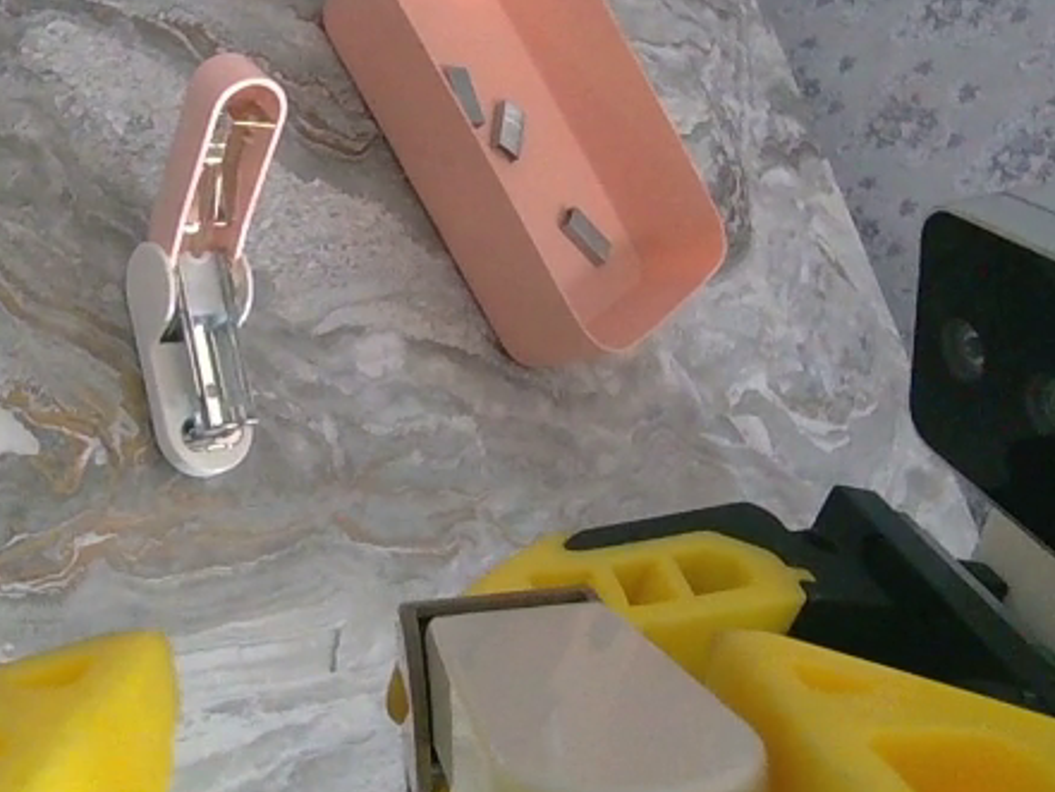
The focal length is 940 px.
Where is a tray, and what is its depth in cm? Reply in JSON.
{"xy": [419, 163], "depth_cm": 35.3}
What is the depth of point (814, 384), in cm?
53.0
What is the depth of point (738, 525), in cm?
16.2
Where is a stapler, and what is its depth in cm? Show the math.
Pixel: (202, 290)
Opposite edges: (178, 470), (220, 56)
Span in the image = √((220 − 178)² + (470 − 56)²) = 416 px
Physical span ≈ 11.2 cm
Depth = focal length × physical span / span in the image = 940 × 11.2 / 416 = 25.3 cm
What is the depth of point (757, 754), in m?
0.070
